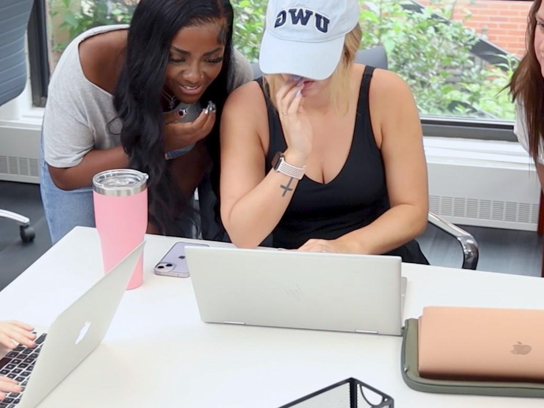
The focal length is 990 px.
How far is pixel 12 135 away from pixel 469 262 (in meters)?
2.46

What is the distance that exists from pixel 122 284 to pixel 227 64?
0.76m

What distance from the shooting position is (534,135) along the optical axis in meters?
2.10

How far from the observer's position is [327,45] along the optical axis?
1.91 meters

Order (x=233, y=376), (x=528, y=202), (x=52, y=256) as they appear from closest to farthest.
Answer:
(x=233, y=376), (x=52, y=256), (x=528, y=202)

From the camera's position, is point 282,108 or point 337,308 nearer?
point 337,308

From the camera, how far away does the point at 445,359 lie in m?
1.45

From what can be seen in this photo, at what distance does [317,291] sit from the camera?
158 cm

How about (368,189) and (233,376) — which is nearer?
(233,376)

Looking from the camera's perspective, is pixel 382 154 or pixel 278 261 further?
pixel 382 154

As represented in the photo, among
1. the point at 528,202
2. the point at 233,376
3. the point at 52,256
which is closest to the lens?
the point at 233,376

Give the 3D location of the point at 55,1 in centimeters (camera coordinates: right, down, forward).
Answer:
(-91, -85, 412)

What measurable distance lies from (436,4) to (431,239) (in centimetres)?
89

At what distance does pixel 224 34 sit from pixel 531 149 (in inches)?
27.6

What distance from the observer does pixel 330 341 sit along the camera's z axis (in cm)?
162

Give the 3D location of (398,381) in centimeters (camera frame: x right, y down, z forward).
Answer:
(19, 27, 150)

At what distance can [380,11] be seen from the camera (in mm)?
3806

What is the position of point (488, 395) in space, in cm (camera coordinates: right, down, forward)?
(32, 28, 145)

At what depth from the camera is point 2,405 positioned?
4.63ft

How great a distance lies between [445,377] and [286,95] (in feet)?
2.42

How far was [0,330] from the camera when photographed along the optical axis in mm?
1532

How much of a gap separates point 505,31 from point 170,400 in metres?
2.68

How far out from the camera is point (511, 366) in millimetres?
1440
